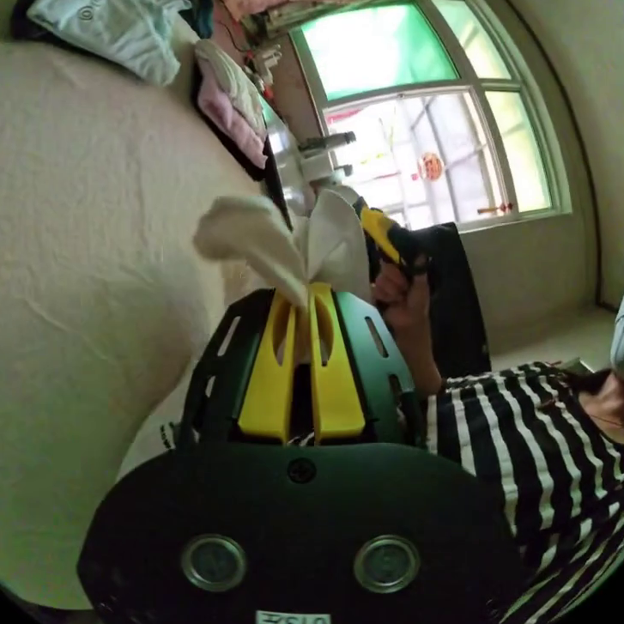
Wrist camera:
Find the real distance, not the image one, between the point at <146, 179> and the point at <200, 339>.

25.2 cm

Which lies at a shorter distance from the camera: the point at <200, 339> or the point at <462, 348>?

the point at <200, 339>

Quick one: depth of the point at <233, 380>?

7.4 cm

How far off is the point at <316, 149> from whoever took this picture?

108.3 cm

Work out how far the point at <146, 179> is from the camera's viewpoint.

25.8 cm

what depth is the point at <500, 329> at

129.8 cm

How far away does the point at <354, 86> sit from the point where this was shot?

114.2 cm

